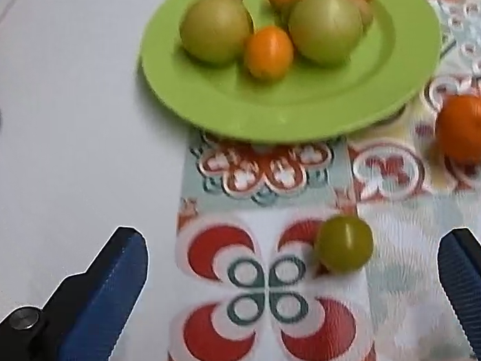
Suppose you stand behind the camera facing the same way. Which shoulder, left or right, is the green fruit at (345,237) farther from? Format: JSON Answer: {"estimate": "left"}
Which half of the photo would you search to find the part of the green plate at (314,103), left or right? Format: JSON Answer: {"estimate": "right"}
